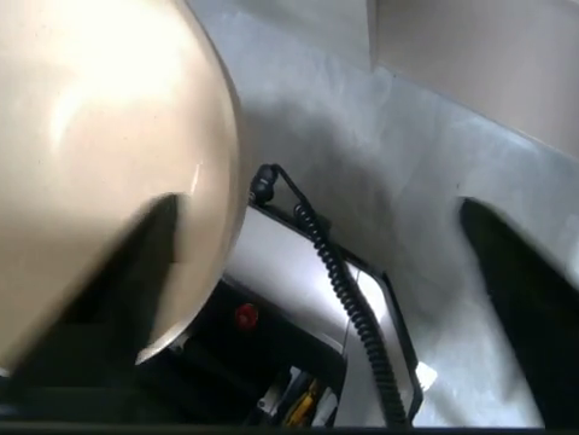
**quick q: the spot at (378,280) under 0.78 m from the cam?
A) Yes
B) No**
A

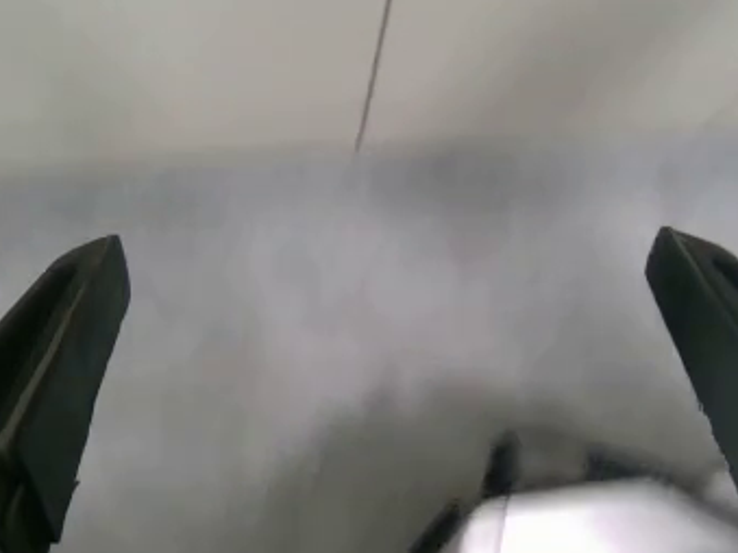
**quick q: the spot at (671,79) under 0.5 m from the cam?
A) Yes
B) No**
B

